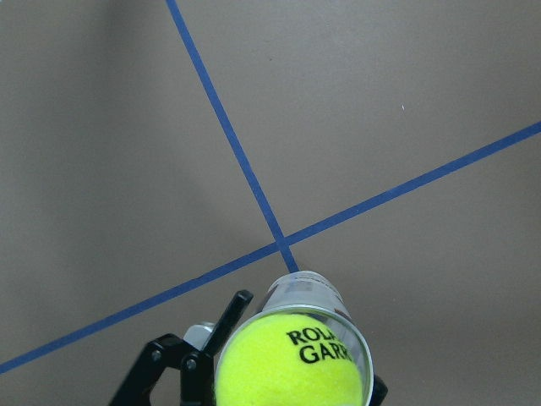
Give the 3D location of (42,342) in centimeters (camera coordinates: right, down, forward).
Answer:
(-25.2, 15.5, 43.0)

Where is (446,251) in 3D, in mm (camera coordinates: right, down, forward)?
(176, 50, 389)

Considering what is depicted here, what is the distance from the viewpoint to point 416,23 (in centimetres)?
41.0

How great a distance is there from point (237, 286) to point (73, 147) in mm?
244

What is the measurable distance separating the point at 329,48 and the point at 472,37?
0.481 ft

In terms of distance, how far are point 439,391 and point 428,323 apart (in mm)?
65

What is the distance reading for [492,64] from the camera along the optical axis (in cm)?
39.8

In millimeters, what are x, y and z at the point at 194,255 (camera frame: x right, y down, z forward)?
(-81, 57, 417)

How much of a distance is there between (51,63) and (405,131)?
0.407 metres

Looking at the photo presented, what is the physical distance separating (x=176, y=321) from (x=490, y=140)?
374 mm

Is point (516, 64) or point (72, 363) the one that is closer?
point (516, 64)

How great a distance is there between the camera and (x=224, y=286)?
1.350 feet

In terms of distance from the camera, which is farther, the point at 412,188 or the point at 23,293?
the point at 23,293

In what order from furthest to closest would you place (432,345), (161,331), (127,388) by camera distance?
(161,331) → (432,345) → (127,388)

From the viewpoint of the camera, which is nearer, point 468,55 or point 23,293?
point 468,55

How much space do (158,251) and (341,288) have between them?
0.649ft

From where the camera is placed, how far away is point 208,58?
0.432 m

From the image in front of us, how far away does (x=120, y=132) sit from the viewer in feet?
1.434

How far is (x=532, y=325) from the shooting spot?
1.231ft

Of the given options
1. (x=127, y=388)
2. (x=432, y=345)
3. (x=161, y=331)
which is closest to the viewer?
(x=127, y=388)

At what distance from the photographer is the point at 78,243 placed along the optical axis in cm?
43.3

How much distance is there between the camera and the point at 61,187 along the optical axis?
17.33 inches

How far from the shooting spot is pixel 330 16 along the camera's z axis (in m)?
0.420
